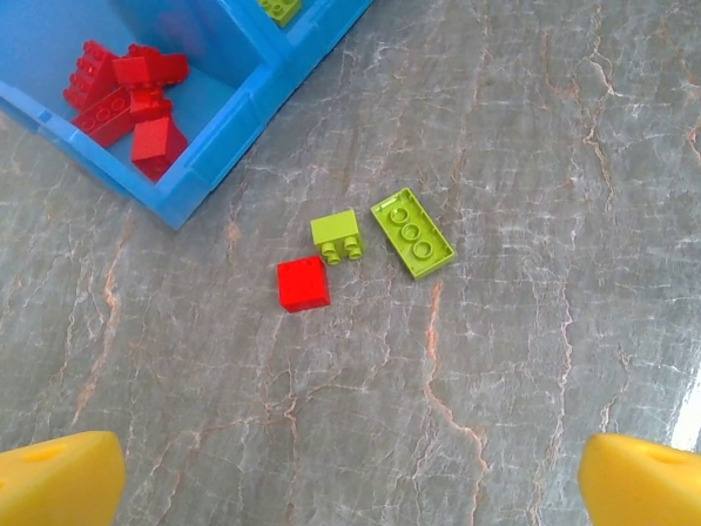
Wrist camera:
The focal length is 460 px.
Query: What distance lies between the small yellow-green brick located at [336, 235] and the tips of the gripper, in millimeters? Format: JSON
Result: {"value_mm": 231}
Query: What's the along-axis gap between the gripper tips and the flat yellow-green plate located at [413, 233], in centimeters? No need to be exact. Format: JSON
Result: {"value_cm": 24}
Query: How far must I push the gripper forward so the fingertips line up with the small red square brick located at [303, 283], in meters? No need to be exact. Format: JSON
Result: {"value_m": 0.22}
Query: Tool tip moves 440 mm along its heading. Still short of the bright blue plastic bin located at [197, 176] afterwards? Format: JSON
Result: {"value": false}
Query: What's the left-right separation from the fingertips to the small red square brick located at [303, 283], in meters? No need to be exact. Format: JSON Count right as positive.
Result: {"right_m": -0.03}
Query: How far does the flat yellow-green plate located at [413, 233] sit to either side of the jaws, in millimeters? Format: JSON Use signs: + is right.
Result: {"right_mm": 45}
